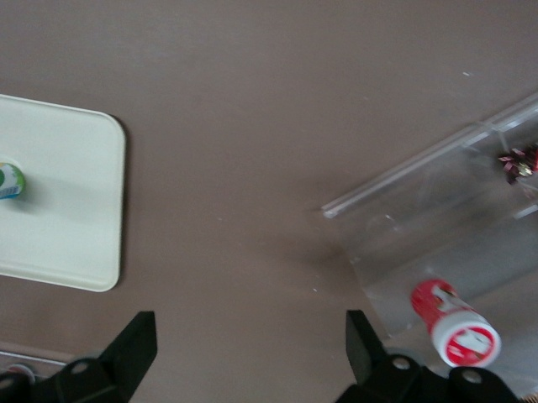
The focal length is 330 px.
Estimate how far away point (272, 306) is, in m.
0.492
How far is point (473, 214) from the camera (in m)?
0.439
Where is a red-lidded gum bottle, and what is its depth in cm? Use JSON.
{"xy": [454, 322], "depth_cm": 29.7}
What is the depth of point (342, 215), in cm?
44.8
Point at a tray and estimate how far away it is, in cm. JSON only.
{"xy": [68, 236], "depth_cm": 47.4}
